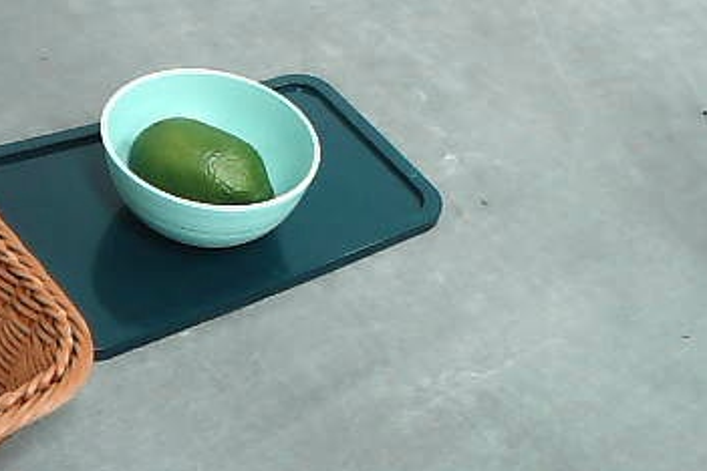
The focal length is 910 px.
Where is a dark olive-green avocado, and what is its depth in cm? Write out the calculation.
Position in the image: (202, 162)
Opposite edges: (135, 141), (273, 187)
Span in pixels = sqrt((273 - 135)^2 + (187 - 141)^2) = 145 px
True span: about 8.0 cm
Distance = focal length * true span / span in pixels = 910 * 8.0 / 145 = 50.2 cm
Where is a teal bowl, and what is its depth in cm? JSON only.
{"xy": [270, 198], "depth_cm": 52.3}
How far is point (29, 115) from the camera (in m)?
0.576
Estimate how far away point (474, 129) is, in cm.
66.6
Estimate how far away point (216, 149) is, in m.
0.510
